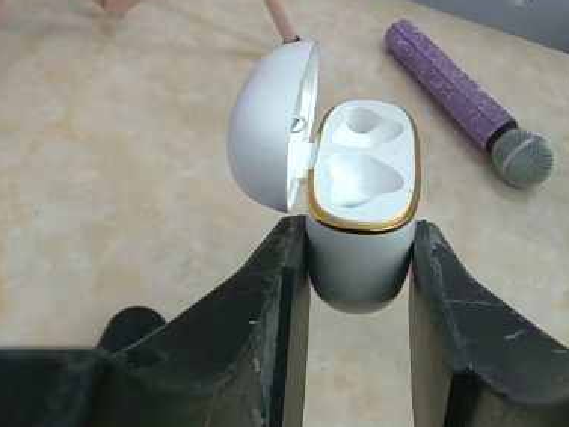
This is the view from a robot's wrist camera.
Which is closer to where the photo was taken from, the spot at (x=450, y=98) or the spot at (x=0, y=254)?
the spot at (x=0, y=254)

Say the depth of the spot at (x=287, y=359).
9.9 cm

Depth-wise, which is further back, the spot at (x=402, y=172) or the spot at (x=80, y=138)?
the spot at (x=80, y=138)

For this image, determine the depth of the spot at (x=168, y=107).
59.7 cm

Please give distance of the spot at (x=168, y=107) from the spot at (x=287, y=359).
52.2 cm

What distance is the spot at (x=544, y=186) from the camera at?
60.4 cm

